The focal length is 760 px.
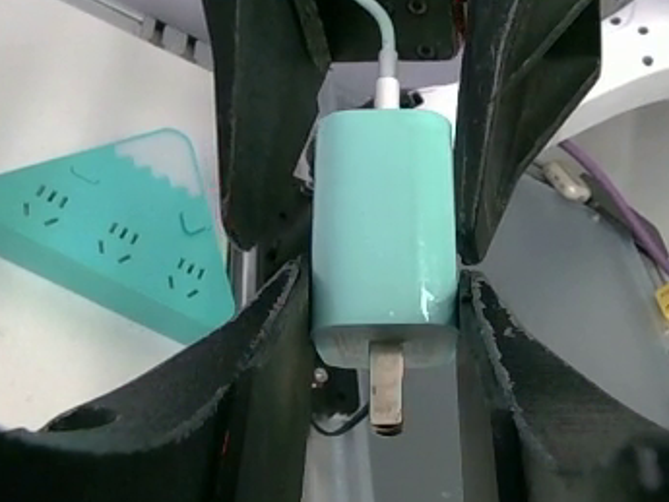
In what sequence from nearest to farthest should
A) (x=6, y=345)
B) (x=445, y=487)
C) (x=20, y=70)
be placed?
(x=445, y=487) → (x=6, y=345) → (x=20, y=70)

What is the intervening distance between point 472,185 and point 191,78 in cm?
51.3

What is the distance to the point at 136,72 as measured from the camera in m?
0.591

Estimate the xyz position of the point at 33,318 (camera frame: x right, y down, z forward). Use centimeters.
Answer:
(-15.5, 3.4, 41.8)

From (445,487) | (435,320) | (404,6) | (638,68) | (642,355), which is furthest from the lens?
(642,355)

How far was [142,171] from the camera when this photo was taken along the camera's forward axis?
46.4 centimetres

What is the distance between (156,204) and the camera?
18.03 inches

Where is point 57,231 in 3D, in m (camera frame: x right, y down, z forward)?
(-0.146, -0.011, 0.421)

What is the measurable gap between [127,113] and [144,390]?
0.497 meters

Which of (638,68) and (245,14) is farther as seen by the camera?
(638,68)

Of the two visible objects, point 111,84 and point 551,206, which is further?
point 551,206

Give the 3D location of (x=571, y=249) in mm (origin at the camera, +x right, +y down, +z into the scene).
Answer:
(264, -2, 825)

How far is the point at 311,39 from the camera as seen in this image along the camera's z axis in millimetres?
198

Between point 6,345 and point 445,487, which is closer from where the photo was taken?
point 445,487

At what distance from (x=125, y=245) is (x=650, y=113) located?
2.388 feet

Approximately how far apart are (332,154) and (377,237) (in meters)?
0.019

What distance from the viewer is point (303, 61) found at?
19.6 cm

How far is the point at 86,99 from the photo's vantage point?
1.780ft

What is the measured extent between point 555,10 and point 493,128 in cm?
3.9

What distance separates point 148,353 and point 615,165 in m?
0.740

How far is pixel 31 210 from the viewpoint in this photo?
0.419 m

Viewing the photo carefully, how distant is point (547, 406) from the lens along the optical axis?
82 mm

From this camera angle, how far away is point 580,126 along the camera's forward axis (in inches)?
18.25
